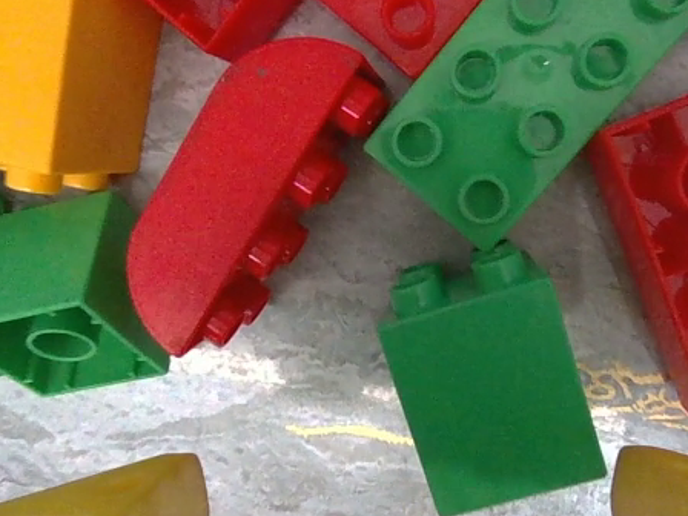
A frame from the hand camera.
Find the distance between the spot at (148, 447) and the camera. Round it.
Answer:
Around 15 cm.
Is the small glossy green brick at (487, 383) at less than 20 cm from the camera?
Answer:
Yes.
